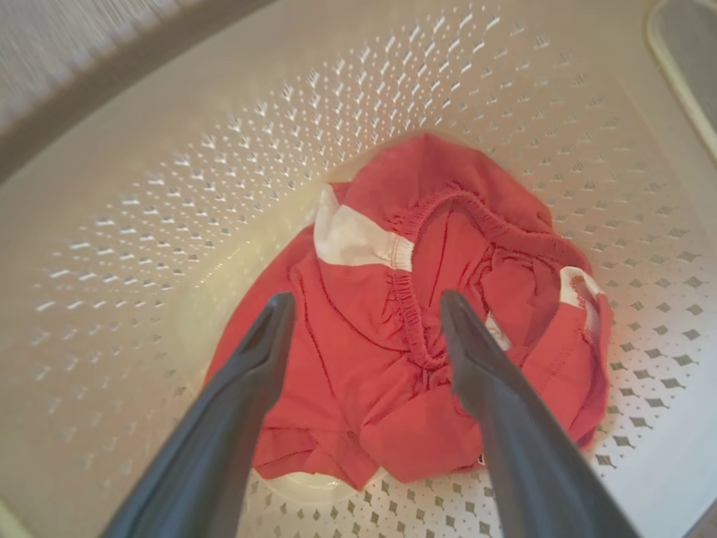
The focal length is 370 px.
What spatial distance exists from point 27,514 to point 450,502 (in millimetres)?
186

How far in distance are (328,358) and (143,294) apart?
0.350 ft

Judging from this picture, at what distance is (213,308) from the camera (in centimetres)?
22.9

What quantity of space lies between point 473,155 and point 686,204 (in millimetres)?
108

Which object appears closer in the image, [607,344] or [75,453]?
[75,453]

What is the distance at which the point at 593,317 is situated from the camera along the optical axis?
0.185 m

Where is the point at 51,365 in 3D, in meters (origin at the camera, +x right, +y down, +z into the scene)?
(-0.124, 0.039, 0.150)

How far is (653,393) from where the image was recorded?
0.169 metres

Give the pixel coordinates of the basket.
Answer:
[128,225]

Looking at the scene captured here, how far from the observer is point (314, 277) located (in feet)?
0.758

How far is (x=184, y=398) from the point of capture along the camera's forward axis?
21.8 centimetres

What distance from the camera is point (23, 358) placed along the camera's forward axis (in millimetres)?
137

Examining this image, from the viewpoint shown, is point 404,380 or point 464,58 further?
point 404,380

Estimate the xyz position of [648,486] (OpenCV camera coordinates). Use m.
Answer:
(0.122, 0.092, 0.144)

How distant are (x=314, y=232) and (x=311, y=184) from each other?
3.0 cm

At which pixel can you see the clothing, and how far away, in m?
(365, 344), 0.232 m

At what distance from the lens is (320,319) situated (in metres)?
0.229

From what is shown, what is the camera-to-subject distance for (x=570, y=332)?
7.07 inches

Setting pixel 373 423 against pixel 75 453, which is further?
pixel 373 423
